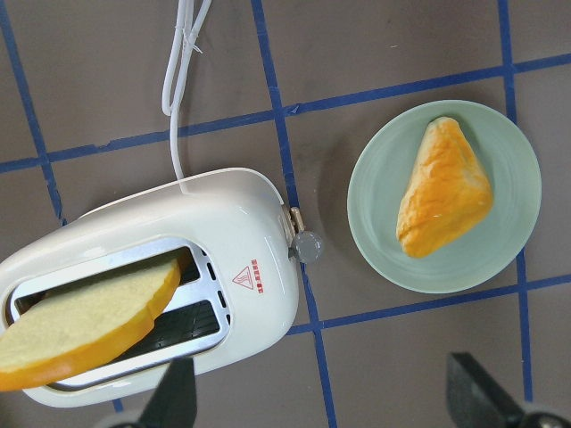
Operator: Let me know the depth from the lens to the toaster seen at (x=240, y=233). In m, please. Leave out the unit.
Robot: 0.279
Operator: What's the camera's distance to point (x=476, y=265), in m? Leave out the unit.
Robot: 0.447
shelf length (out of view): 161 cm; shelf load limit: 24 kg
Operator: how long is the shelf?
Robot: the shelf is 161 cm long.
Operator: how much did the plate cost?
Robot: i can't tell what the plate cost from a photo.
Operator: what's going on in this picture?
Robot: a white toaster with a slice of bread in it sits on a brown tiled surface with blue lines, next to a pale green plate holding a golden pastry-like piece of food.
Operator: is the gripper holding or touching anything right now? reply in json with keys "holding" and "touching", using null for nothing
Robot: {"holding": null, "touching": null}
